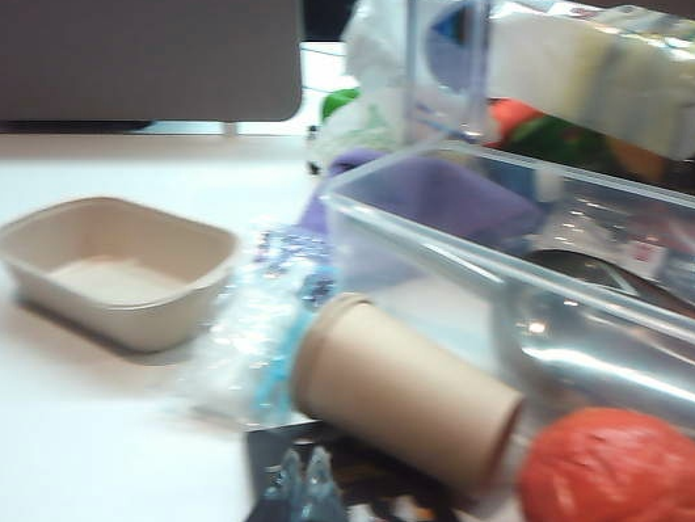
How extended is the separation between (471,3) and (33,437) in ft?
1.25

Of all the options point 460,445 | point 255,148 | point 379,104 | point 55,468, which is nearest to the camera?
point 460,445

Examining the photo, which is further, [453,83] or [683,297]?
[453,83]

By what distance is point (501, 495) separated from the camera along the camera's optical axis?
0.953 ft

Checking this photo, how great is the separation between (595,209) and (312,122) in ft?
1.75

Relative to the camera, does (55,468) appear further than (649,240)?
No

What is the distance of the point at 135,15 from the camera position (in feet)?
2.34

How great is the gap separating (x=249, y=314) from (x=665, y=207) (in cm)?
25.9

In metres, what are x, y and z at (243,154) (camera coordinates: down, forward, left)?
(-0.131, 0.731, 0.128)

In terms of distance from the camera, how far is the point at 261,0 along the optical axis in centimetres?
69.8

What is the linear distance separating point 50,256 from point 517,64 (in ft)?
1.28

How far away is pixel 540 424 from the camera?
12.07 inches

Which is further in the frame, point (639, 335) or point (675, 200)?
point (675, 200)

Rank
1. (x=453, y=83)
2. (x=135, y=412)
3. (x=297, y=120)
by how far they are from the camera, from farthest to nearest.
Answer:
(x=297, y=120)
(x=453, y=83)
(x=135, y=412)

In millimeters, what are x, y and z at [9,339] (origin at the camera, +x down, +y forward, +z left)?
(52, 409, 225)

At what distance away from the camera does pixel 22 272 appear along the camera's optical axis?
15.79 inches

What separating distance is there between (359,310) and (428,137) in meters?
0.20

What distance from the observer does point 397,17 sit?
1.471 feet

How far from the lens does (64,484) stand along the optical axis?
30.2cm

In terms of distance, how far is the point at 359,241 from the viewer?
35.8 cm

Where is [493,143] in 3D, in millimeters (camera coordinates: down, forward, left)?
(-109, 545, -135)

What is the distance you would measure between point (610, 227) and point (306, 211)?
223mm

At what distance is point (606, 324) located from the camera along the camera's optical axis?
10.19 inches
